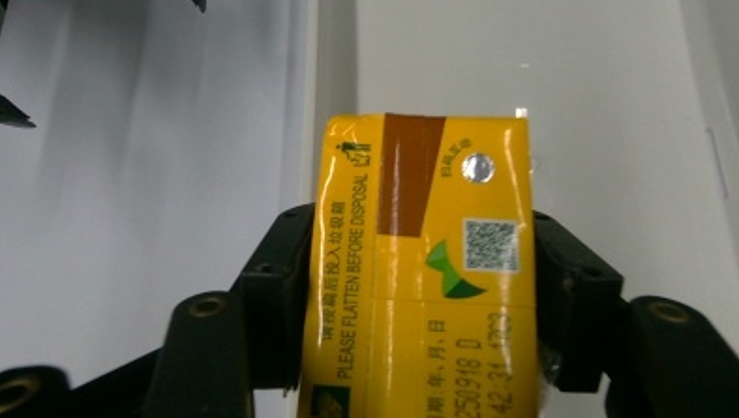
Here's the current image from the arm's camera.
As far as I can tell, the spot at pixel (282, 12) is 0.22 m from the camera.
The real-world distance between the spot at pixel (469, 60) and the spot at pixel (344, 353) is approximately 0.19 m.
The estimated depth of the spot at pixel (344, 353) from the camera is 0.06 m.
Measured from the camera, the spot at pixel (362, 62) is 0.21 m away.
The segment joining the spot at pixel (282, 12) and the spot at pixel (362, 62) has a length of 0.06 m.
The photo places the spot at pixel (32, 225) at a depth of 0.19 m.
